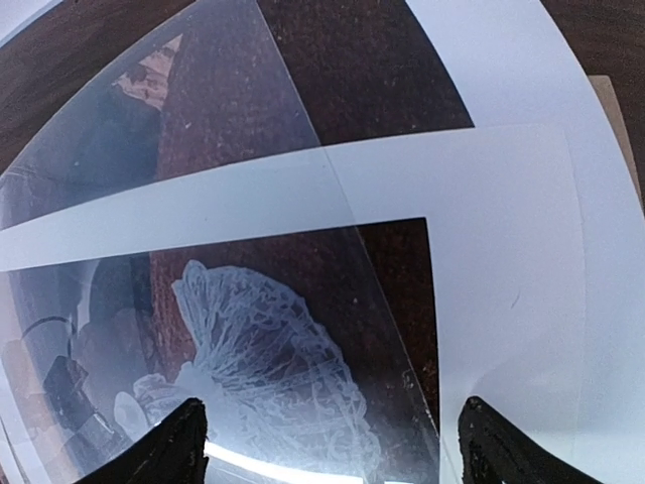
(1) Quick one: depth of the spot at x=200, y=295? Report lengths in centimeters. Roughly is fine. Leave out the unit.
Solution: 11
(2) the depth at the spot at x=252, y=407? Report lengths in centimeters. Roughly is fine. Leave out the unit.
Solution: 11
(3) How far is the spot at x=185, y=215 from me, looking through this camera? Report lengths in centimeters. Roughly is fine. Leave out the unit.
Solution: 11
